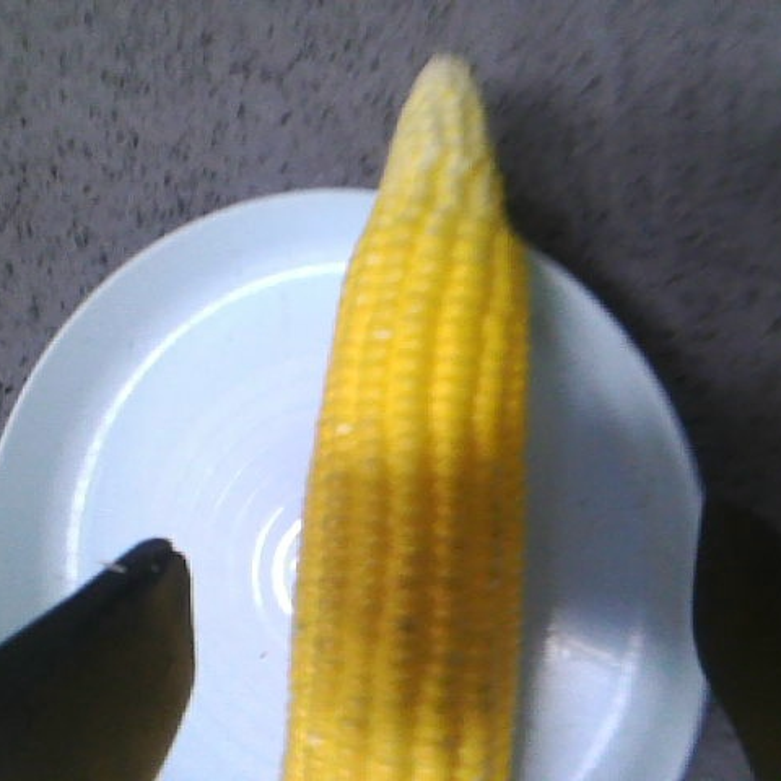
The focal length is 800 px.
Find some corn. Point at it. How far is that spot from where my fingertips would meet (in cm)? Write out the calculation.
Where the fingertips would meet: at (453, 591), depth ≈ 11.7 cm
Corn: at (407, 619), depth ≈ 14.5 cm
Forward = object depth − fingertip depth = 14.5 − 11.7 = 2.8 cm
Right of the fingertips ≈ -0.7 cm
Down from the fingertips ≈ 1.3 cm
Total distance = √(forward² + right² + down²) = √(2.8² + (-0.7)² + 1.3²) = 3.2 cm
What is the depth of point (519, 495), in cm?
16.1
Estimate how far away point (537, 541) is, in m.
0.192
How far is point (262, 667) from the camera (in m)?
0.207
